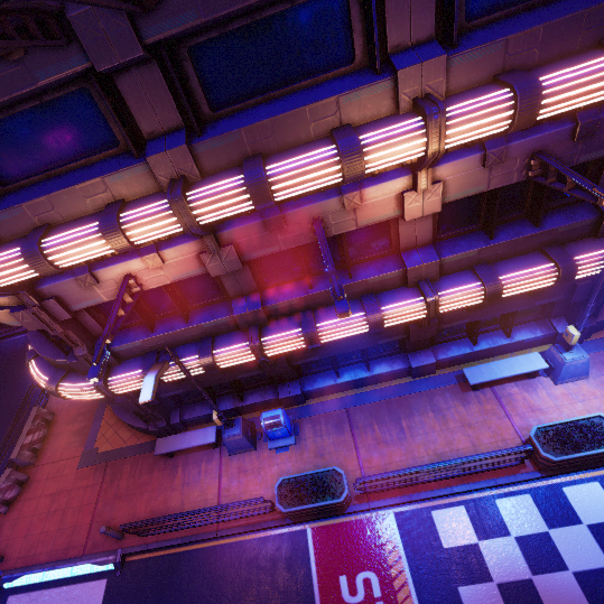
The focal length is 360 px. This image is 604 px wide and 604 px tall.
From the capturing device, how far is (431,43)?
690 cm

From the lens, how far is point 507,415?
11.9 meters

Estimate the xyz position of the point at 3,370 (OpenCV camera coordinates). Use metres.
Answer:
(-17.82, 4.09, 20.31)

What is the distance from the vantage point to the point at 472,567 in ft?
31.2

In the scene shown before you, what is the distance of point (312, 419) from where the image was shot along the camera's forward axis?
13.4 meters

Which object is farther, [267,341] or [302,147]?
[267,341]

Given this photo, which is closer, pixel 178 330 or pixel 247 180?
pixel 247 180

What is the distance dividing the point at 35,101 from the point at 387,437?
12887 mm

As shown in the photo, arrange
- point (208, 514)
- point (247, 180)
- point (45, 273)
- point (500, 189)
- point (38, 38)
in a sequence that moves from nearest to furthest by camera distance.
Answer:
point (38, 38), point (247, 180), point (45, 273), point (500, 189), point (208, 514)

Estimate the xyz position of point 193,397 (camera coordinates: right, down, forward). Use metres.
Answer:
(-4.44, 3.87, 14.16)

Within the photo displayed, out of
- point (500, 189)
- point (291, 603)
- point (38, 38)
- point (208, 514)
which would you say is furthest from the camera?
point (208, 514)

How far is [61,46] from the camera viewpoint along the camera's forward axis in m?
5.56

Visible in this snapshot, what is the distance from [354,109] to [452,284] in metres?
5.39

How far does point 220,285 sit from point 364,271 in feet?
13.6

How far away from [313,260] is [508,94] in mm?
5542

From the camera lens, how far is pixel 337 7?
21.8 feet

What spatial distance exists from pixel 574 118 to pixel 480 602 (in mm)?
11508

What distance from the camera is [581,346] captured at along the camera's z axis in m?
13.0

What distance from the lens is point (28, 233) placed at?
7.90 metres

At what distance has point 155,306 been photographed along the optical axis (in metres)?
10.7

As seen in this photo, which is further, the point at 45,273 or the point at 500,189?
the point at 500,189

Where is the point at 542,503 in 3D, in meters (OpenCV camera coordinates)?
(6.69, 5.65, 10.19)

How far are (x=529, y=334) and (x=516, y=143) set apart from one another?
7.52m
